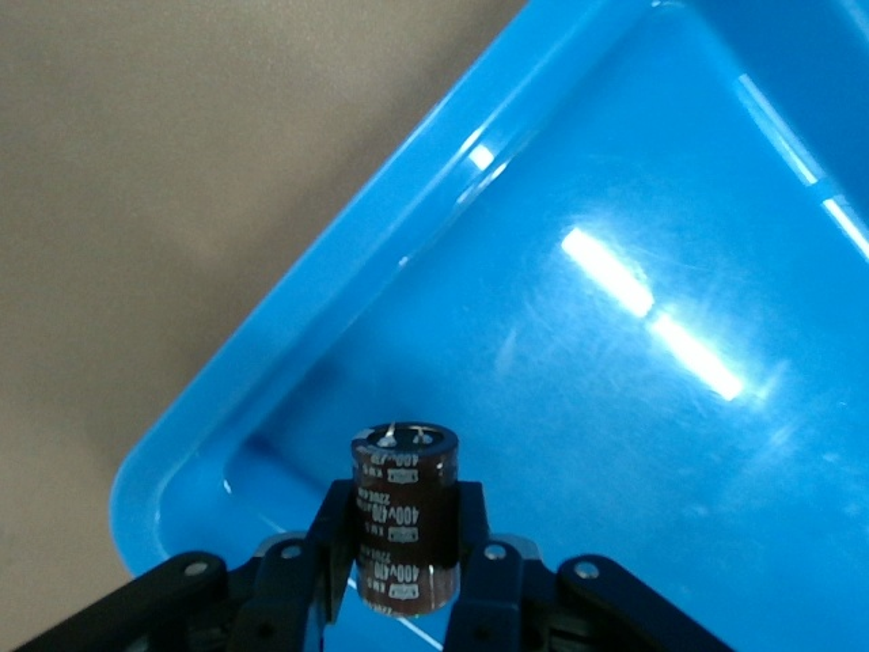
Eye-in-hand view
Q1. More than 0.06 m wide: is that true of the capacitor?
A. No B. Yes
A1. A. No

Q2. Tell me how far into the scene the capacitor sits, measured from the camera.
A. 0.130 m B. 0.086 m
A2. A. 0.130 m

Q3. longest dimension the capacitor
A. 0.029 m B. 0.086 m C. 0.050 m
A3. C. 0.050 m

